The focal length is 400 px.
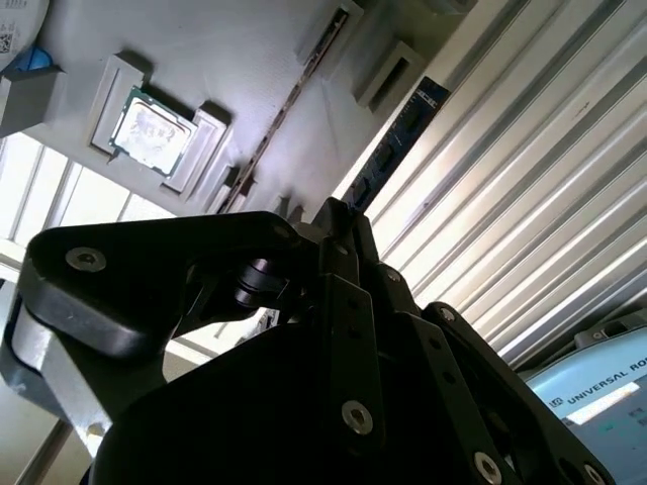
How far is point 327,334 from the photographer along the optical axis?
7.7 centimetres

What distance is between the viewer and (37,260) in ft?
0.223

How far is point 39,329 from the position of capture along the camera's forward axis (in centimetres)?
7.0

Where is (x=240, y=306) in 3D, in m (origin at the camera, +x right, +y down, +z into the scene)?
(-0.021, 0.017, 0.104)

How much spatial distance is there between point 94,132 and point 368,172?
6.20 inches

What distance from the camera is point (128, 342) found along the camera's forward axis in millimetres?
68

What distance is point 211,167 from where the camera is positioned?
234 mm

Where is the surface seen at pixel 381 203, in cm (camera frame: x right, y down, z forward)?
(3.8, -2.4, 25.5)

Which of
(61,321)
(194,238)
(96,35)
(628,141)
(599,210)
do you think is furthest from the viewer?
(599,210)

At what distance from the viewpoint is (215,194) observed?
9.44 inches

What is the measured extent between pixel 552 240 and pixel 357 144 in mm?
151

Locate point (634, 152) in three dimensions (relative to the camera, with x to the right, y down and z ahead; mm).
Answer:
(187, -54, 237)

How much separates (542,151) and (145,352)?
0.244 metres

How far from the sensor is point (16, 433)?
57.83 inches

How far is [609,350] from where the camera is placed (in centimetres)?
27.2

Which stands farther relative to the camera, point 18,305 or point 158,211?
point 158,211

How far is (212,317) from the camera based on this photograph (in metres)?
0.101

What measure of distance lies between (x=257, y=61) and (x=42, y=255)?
0.556ft

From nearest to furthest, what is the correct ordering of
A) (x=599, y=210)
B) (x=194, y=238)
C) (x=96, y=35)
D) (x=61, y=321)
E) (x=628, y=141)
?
(x=61, y=321) < (x=194, y=238) < (x=96, y=35) < (x=628, y=141) < (x=599, y=210)

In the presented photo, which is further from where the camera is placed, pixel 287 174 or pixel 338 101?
pixel 287 174

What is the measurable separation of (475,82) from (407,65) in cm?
4.9

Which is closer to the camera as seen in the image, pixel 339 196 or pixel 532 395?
pixel 532 395

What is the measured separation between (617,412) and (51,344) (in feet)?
1.264
